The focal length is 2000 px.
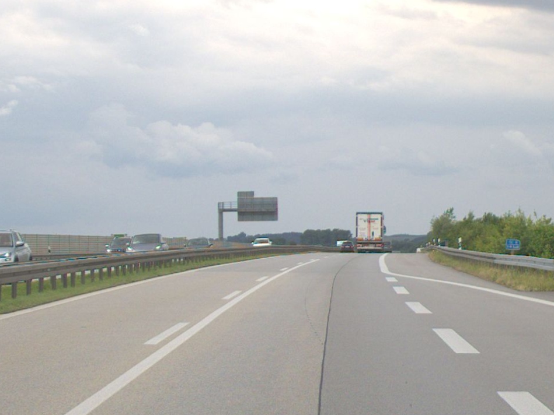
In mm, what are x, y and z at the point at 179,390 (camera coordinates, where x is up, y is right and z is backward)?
(-1687, -902, -18486)

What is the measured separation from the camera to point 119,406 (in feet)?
55.4

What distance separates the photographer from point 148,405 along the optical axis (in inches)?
663

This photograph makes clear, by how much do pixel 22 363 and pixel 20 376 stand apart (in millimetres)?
2012

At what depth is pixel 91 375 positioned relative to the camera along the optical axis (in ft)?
65.6

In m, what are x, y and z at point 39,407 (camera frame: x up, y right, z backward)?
(-1.65, -1.97, -16.66)

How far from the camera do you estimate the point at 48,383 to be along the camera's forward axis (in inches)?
748

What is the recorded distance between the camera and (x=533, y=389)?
18.7 m

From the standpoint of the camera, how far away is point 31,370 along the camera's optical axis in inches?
825

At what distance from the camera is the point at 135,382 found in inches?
757

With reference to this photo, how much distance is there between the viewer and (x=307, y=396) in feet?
58.6

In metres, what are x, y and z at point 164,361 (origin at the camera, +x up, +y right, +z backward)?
(-1.70, -1.25, -22.23)

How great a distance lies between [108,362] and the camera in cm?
2208
